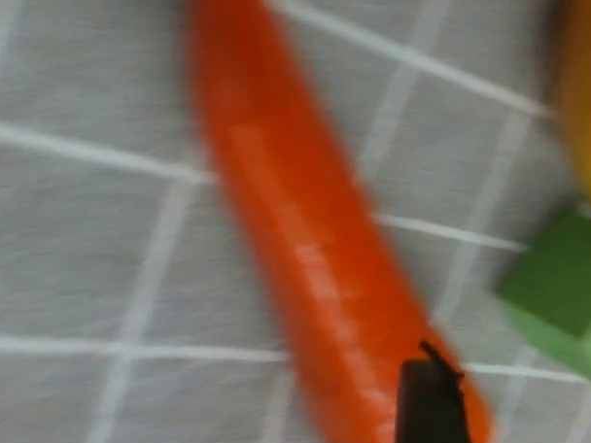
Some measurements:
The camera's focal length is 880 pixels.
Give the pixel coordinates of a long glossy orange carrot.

column 313, row 231

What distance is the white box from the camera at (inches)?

This photo doesn't show any white box.

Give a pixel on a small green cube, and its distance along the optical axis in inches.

column 590, row 300, 9.3 inches

